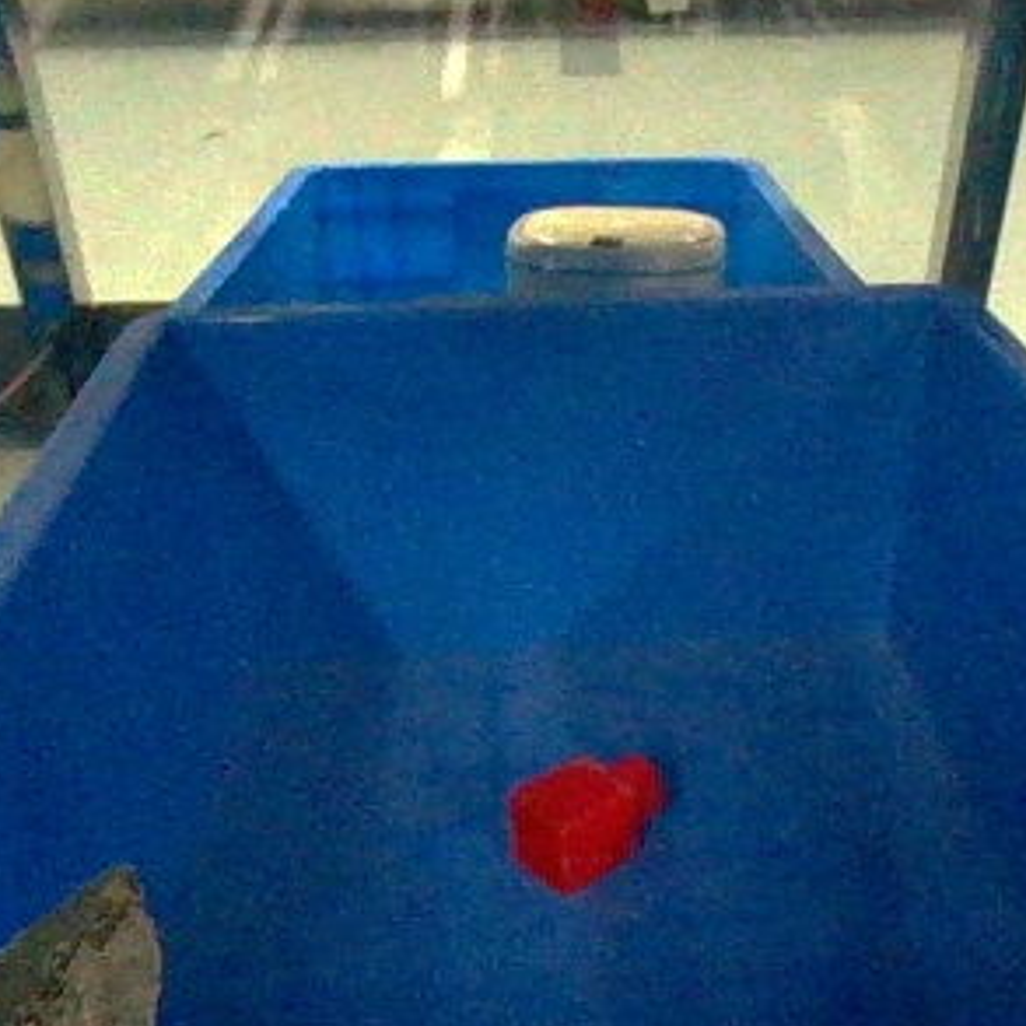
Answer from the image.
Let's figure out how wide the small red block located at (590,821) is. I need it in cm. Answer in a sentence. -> I'd say 4.4 cm.
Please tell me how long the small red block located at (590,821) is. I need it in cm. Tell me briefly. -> Approximately 6.7 cm.
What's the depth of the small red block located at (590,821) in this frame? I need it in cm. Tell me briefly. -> About 51.9 cm from the camera.
